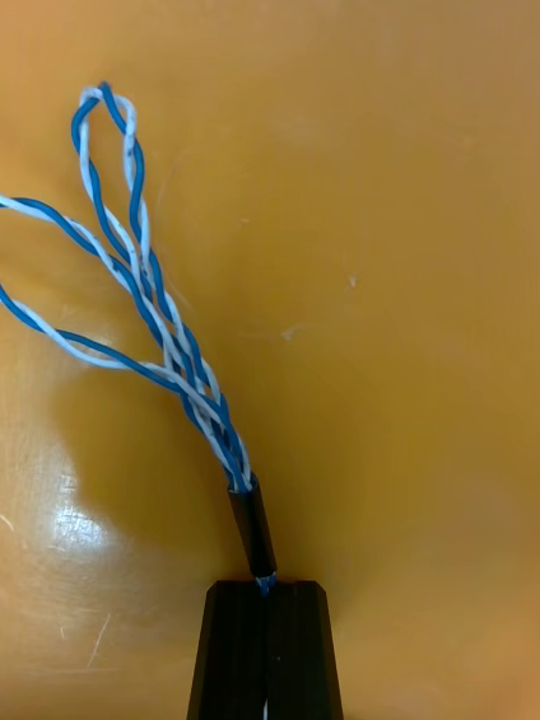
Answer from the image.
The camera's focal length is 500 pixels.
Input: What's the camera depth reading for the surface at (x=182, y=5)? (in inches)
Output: The depth is 2.7 inches.
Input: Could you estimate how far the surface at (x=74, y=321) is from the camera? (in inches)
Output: That's 3.2 inches.
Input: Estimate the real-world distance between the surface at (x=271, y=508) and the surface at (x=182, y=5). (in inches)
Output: Looks like 3.3 inches.
